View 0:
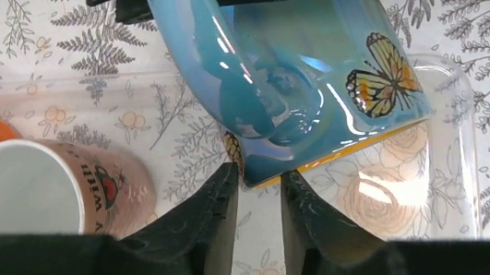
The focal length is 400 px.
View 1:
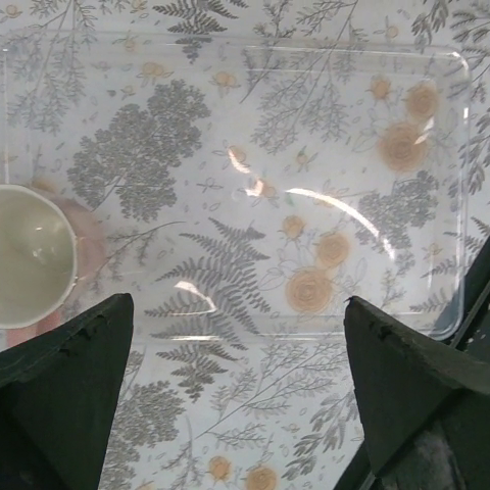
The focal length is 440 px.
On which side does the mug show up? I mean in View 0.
left

